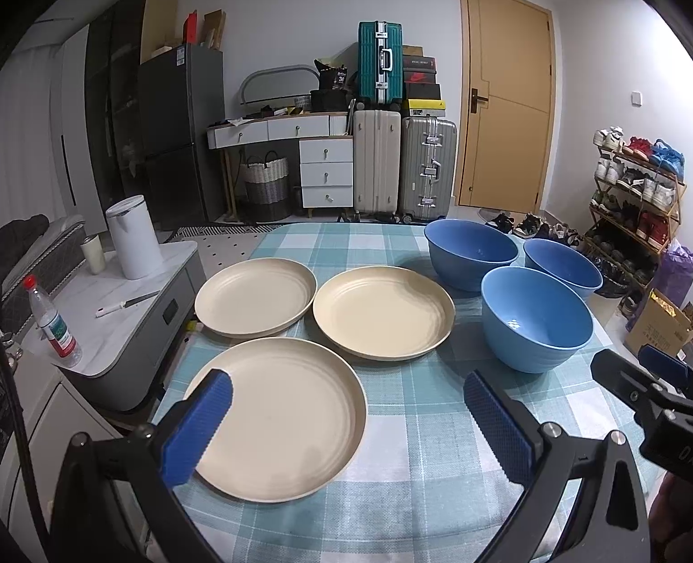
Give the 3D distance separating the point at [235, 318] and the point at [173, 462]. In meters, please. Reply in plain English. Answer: The distance from the point at [235, 318] to the point at [173, 462] is 0.34 metres.
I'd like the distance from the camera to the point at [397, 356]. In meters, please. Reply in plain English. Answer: Looking through the camera, the point at [397, 356] is about 0.30 metres away.
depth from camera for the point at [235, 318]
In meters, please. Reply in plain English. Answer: From the viewpoint of this photo, the point at [235, 318] is 0.38 metres away.
